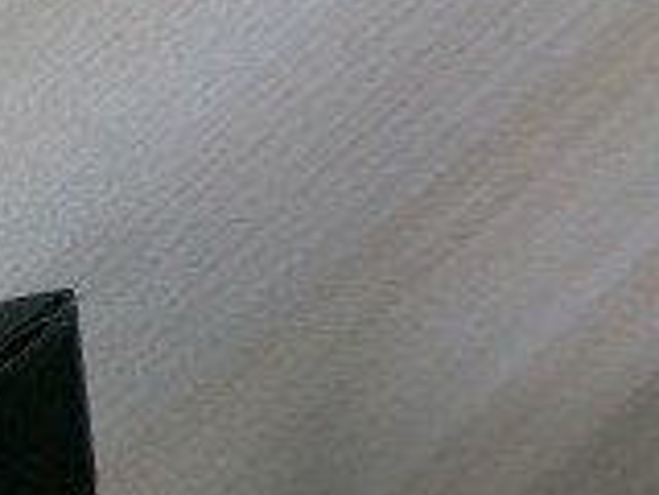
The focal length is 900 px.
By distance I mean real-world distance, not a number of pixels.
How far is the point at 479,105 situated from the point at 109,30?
0.057 m

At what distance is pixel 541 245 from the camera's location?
12.6 cm

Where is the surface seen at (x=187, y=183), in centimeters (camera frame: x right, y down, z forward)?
(-2.0, -0.9, 13.5)

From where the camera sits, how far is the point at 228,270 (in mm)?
132

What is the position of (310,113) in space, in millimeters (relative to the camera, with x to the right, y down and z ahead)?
(-2, -20, 134)

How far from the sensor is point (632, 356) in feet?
0.400

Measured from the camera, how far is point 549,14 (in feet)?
0.428

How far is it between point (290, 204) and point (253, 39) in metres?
0.026

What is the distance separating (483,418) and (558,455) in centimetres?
1.2

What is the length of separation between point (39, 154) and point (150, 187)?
18 mm

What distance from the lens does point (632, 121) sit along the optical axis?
0.415 feet

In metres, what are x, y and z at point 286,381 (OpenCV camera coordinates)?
(-0.006, 0.019, 0.129)

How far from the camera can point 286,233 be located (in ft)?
0.432

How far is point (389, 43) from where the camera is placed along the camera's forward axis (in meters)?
0.133

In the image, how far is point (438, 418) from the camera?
0.409ft

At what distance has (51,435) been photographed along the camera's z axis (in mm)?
87

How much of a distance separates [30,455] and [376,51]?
0.077m
